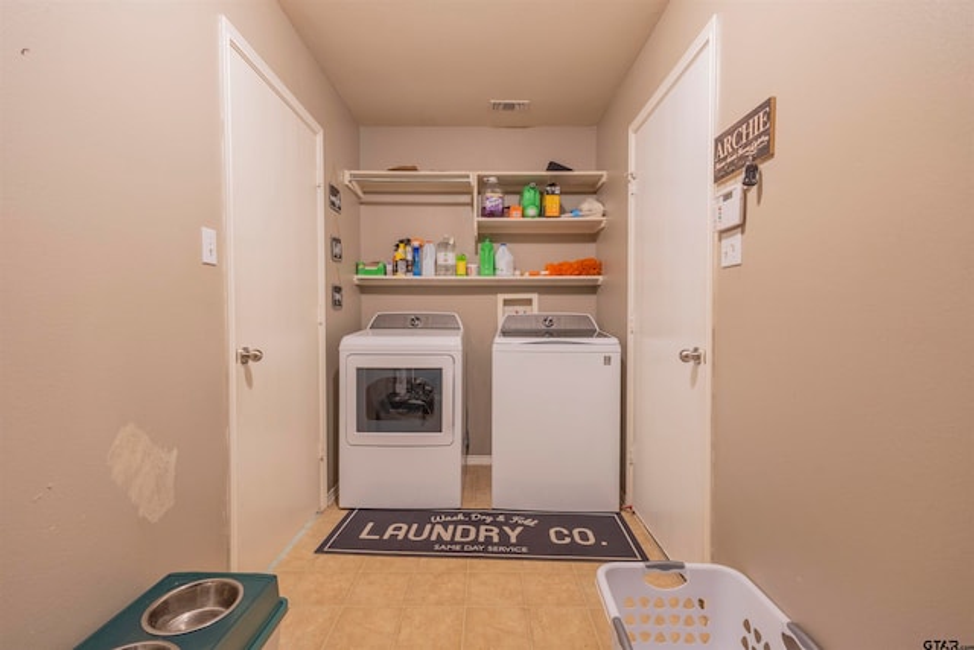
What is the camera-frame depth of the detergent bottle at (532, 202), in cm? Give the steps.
Opposite edges: (530, 182), (531, 217)
True span across the line of sight ≈ 23.4 cm
Apparent span = √((531 − 530)² + (217 − 182)²) = 35 px
Focal length ≈ 430 px
Distance = focal length × true span ÷ apparent span = 430 × 23.4 ÷ 35 = 287.5 cm
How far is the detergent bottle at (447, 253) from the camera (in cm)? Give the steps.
Opposite edges: (447, 236), (447, 276)
True span across the line of sight ≈ 27.8 cm
Apparent span = 276 − 236 = 40 px
Distance = focal length × true span ÷ apparent span = 430 × 27.8 ÷ 40 = 298.9 cm
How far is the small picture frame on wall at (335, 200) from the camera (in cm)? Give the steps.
Opposite edges: (334, 184), (335, 213)
True span across the line of sight ≈ 17.3 cm
Apparent span = √((335 − 334)² + (213 − 184)²) = 29 px
Distance = focal length × true span ÷ apparent span = 430 × 17.3 ÷ 29 = 256.5 cm
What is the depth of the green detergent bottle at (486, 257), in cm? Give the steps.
Opposite edges: (486, 237), (486, 276)
True span across the line of sight ≈ 26.7 cm
Apparent span = 276 − 237 = 39 px
Distance = focal length × true span ÷ apparent span = 430 × 26.7 ÷ 39 = 294.4 cm
